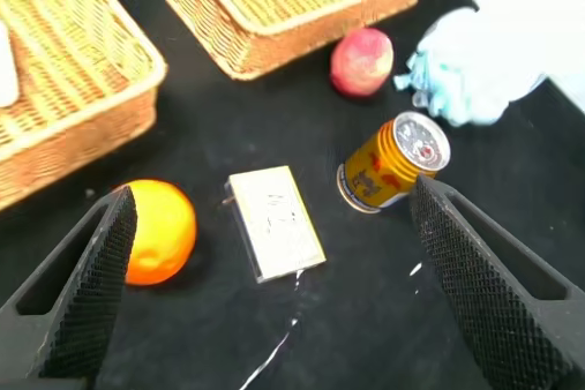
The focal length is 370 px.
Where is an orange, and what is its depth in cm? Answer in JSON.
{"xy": [166, 217], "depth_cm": 24.9}
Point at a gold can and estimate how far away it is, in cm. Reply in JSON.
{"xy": [405, 151], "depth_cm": 31.9}
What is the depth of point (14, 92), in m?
0.30
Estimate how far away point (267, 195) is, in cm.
33.8
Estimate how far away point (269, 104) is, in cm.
40.4
